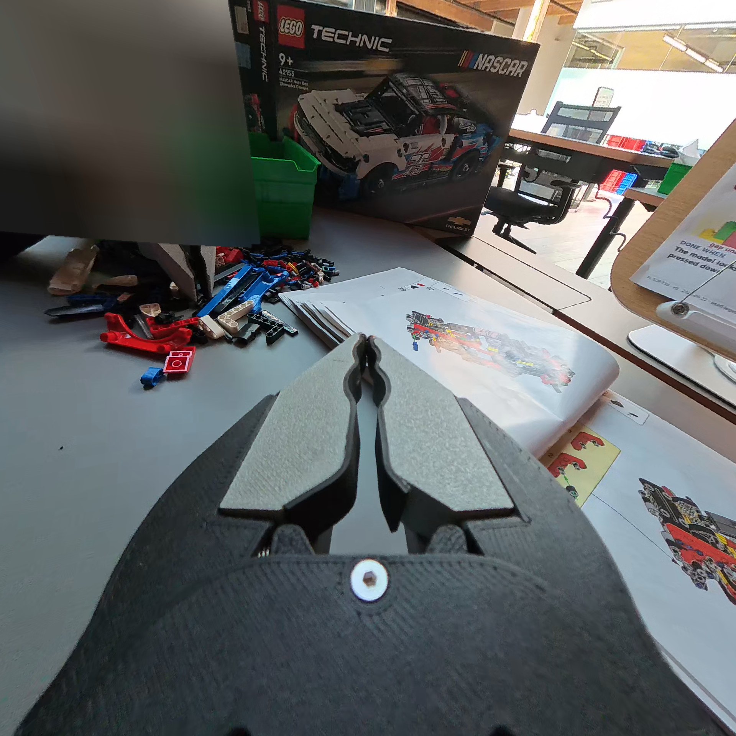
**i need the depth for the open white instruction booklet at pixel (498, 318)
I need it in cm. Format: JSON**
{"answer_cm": 32.8}

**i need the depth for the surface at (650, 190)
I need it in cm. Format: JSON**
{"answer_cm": 133.1}

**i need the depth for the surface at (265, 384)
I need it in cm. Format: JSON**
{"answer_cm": 24.3}

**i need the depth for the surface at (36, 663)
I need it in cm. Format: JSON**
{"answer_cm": 11.9}

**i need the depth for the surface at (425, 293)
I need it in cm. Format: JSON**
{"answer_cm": 37.5}

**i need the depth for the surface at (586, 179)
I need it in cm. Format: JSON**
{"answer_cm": 144.9}

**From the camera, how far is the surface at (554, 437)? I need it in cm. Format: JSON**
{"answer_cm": 21.1}

